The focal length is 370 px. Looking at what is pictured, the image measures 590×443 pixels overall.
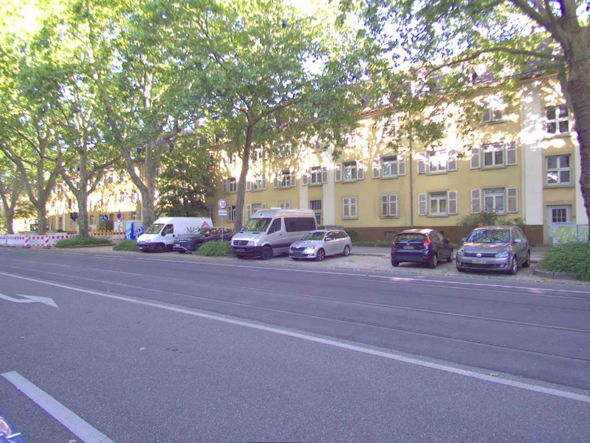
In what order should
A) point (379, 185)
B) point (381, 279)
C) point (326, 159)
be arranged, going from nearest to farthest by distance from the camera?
point (381, 279) < point (379, 185) < point (326, 159)

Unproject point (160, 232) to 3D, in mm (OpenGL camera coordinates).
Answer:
(-8951, -697, -23957)

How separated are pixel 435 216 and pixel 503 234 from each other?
12928 mm

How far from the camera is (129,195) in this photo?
161 ft

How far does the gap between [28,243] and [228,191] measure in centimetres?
1922

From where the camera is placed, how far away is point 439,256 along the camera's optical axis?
14.5 meters

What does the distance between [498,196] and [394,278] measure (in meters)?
17.8

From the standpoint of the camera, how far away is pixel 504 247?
12404 mm

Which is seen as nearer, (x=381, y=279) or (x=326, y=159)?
(x=381, y=279)

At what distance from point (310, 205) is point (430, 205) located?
10.2 metres

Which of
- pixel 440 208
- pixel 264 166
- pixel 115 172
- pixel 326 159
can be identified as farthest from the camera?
pixel 115 172

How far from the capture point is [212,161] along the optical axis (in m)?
40.2

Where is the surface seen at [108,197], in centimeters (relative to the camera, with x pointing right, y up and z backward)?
(-2733, 345, -5259)

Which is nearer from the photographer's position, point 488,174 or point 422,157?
point 488,174

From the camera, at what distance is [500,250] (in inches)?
482

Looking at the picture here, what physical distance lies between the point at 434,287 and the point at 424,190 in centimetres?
1935

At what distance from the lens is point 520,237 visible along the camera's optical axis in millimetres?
13706

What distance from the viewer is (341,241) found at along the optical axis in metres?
19.1

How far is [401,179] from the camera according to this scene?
28.1 meters

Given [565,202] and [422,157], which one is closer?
[565,202]

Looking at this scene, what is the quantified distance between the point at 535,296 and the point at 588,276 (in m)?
4.94

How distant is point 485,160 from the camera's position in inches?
994

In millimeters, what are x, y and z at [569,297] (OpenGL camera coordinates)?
(5480, -1475, -7680)
